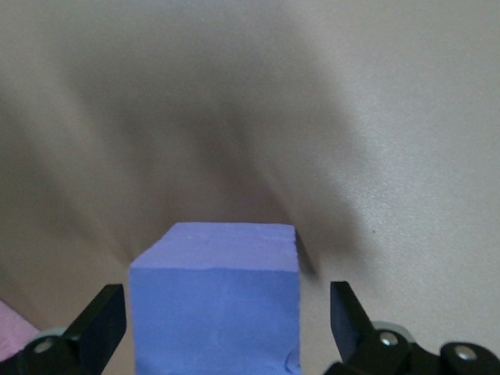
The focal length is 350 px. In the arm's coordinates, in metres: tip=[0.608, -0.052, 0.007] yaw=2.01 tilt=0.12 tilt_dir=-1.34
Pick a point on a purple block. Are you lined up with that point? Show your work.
Purple block: at (215, 298)
Spot straight below the gripper: (228, 286)
Error right in the picture ≈ 0.003 m
Error up in the picture ≈ 0.015 m, after correcting for the viewing angle (in raw pixels, the point is below the landing spot)
Picture right, in the arm's axes = (cos(yaw), sin(yaw)) = (cos(2.01), sin(2.01)) = (-0.425, 0.905)
Picture up, in the arm's axes = (-sin(yaw), cos(yaw)) = (-0.905, -0.425)
Move = error right * picture right + error up * picture up = 0.003 * (-0.425, 0.905) + 0.015 * (-0.905, -0.425) = (-0.015, -0.004) m
Target = tip + move = (0.608, -0.052) + (-0.015, -0.004) = (0.593, -0.056) m
Length of the move = sqrt((-0.015)^2 + (-0.004)^2) = 0.016 m
Lined up (within 0.02 m)? 0.016 < 0.02, so yes
